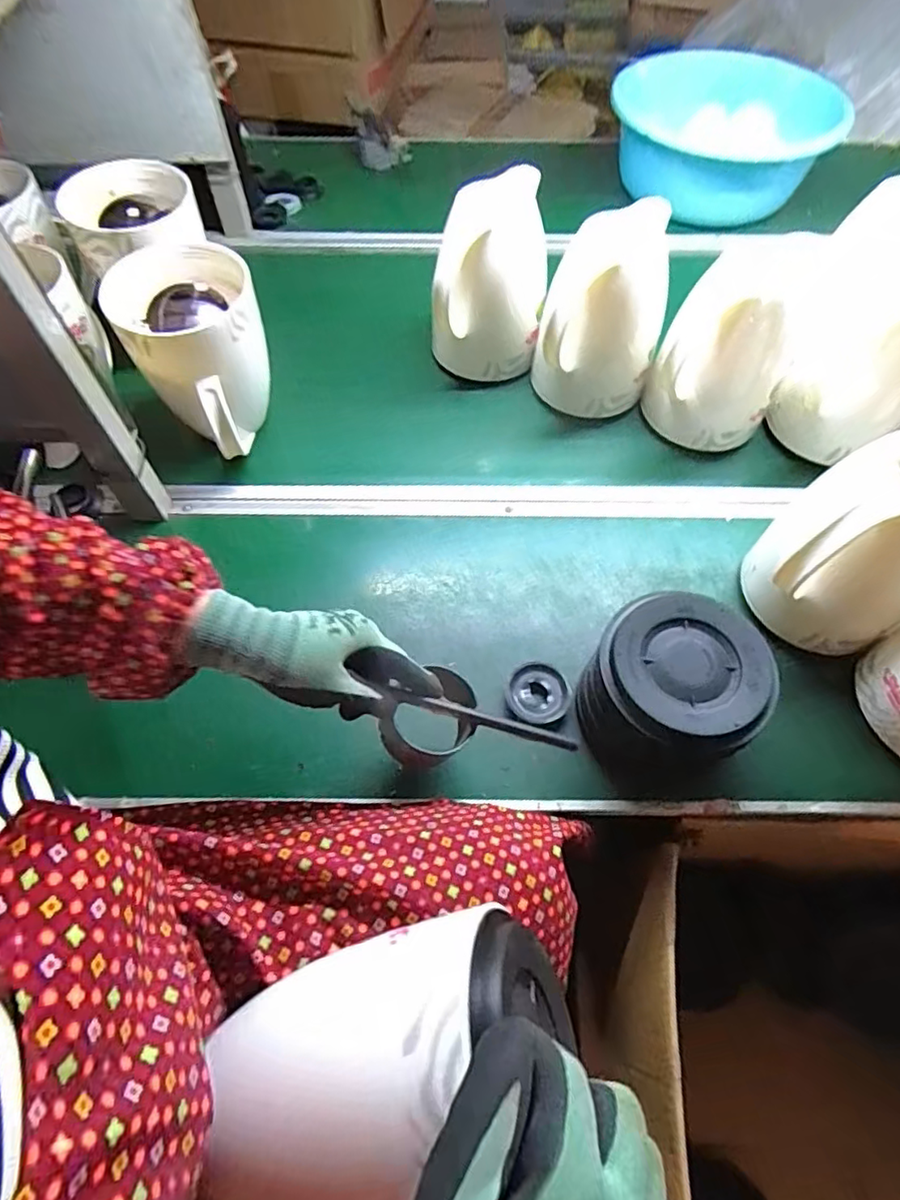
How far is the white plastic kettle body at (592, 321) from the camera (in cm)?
75.9
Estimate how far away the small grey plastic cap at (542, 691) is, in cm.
61.3
